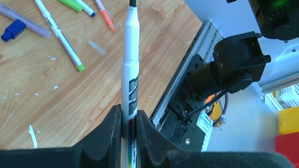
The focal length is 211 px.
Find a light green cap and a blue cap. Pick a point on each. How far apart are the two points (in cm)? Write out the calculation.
Light green cap: at (69, 2), depth ≈ 33.1 cm
Blue cap: at (13, 30), depth ≈ 25.7 cm
Difference in the image plane ≈ 8.0 cm
Depth difference = 33.1 - 25.7 = 7.4 cm
Total distance = √(difference in the image plane² + depth difference²) = √(8.0² + 7.4²) = 10.9 cm
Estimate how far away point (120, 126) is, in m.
0.13
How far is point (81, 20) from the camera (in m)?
0.34
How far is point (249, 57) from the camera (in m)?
0.33
